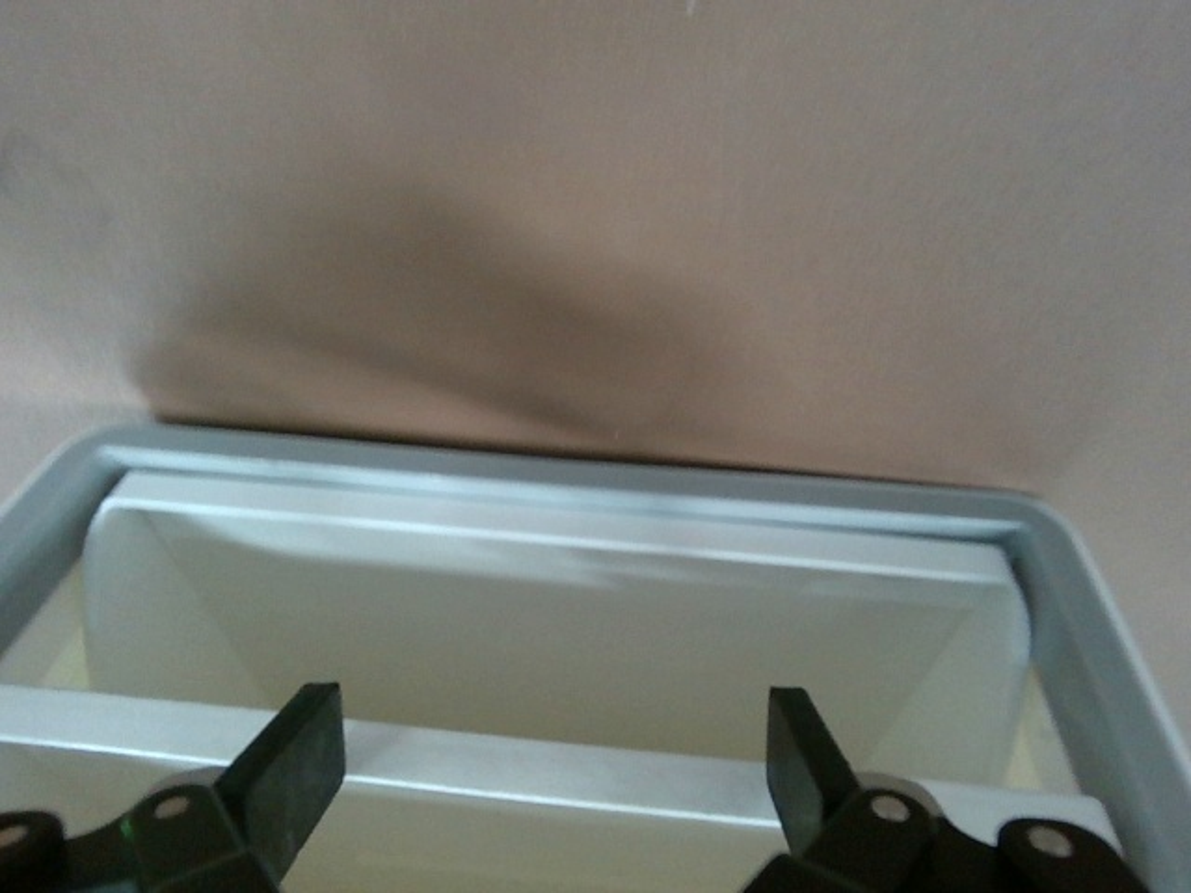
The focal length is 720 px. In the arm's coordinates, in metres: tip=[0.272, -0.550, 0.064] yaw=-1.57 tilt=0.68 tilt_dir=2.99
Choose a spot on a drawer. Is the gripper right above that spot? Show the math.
Drawer: pixel (559, 557)
Where the gripper would land: (556, 727)
Error right in the image ~ -0.007 m
Error up in the image ~ -0.001 m
Image right, in the arm's axes = (cos(yaw), sin(yaw)) = (cos(-1.57), sin(-1.57)) = (0.001, -1.000)
Image up, in the arm's axes = (-sin(yaw), cos(yaw)) = (1.000, 0.001)
Move = error right * image right + error up * image up = -0.007 * (0.001, -1.000) + (-0.001) * (1.000, 0.001) = (-0.001, 0.007) m
Target = tip + move = (0.272, -0.550) + (-0.001, 0.007) = (0.271, -0.543) m
Distance to move = sqrt((-0.001)**2 + 0.007**2) = 0.007 m
Lined up (within 0.02 m)? 0.007 < 0.02, so yes
